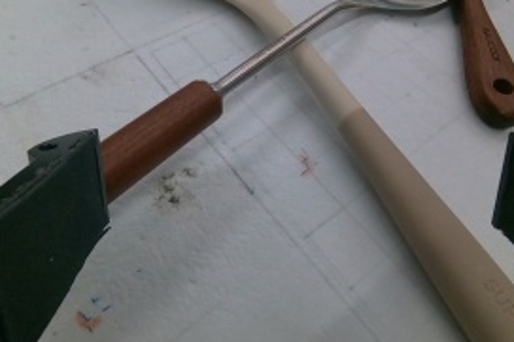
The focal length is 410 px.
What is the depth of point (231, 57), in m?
0.21
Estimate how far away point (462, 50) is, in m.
0.23
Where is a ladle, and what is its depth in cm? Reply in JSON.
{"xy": [496, 91], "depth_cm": 19.2}
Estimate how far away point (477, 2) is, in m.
0.23
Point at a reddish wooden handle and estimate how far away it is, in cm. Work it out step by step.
Position in the image: (152, 138)
Opposite edges: (139, 117), (168, 155)
Apparent size = sqrt((168 - 139)**2 + (155 - 117)**2) = 48 px
Actual size ~ 1.6 cm
Depth = focal length * actual size / apparent size = 410 * 1.6 / 48 = 13.7 cm
